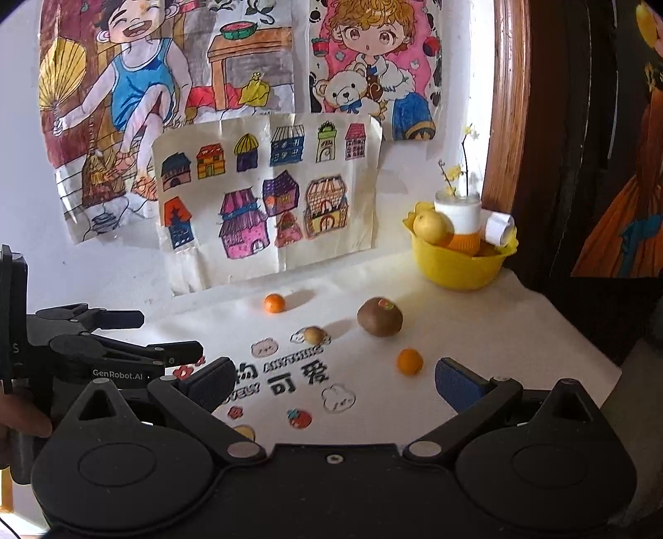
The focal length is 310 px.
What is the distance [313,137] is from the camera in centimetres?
43.1

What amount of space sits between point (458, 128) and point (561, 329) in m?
0.429

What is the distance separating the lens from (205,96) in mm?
333

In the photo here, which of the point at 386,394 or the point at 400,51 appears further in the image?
the point at 400,51

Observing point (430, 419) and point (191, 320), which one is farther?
point (191, 320)

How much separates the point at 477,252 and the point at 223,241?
17.03 inches

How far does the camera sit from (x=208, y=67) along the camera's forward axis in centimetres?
31.0

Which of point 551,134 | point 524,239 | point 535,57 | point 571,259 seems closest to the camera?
point 535,57

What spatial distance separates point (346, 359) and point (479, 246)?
0.991 feet

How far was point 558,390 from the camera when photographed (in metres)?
0.071

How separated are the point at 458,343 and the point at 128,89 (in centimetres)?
58.2

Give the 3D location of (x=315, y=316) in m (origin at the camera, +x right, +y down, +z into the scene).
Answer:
(-0.031, 0.048, 0.487)

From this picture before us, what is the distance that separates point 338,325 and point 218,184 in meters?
0.275

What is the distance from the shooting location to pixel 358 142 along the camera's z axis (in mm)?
467

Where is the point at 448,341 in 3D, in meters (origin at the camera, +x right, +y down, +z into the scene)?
(0.167, 0.083, 0.431)

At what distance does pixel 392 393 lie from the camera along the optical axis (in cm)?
36.5

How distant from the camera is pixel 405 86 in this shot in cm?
44.3

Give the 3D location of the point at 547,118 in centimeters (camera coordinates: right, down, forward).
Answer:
(41.4, -32.6, 43.2)

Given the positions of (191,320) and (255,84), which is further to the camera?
(191,320)

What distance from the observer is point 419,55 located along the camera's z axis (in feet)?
1.362

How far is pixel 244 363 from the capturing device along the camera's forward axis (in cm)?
40.8

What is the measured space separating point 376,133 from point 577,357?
496 millimetres

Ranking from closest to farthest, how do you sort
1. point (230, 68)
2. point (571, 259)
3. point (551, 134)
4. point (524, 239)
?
point (230, 68) < point (551, 134) < point (524, 239) < point (571, 259)
